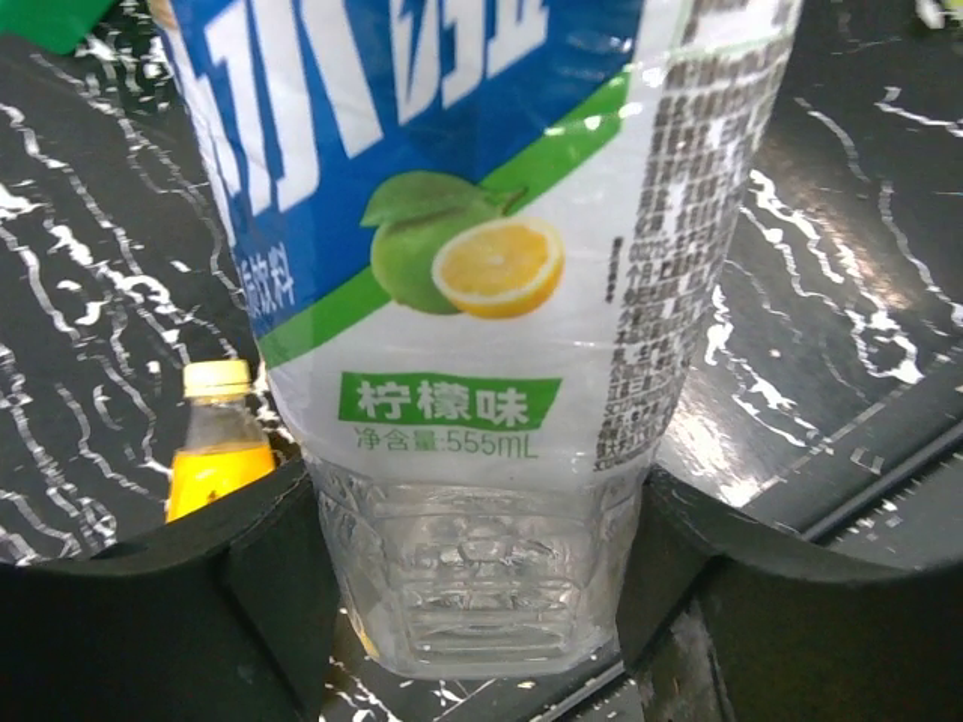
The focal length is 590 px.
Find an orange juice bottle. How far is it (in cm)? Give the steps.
Pixel: (226, 455)
Edges: (186, 438), (270, 448)
Span in the image = sqrt((270 - 186)^2 + (448 - 438)^2) = 85 px
Actual span: about 4.1 cm
Distance from the camera = focal length * actual span / span in the image = 590 * 4.1 / 85 = 28.5 cm
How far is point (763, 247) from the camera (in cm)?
29.6
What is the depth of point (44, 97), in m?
0.33
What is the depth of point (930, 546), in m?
0.30
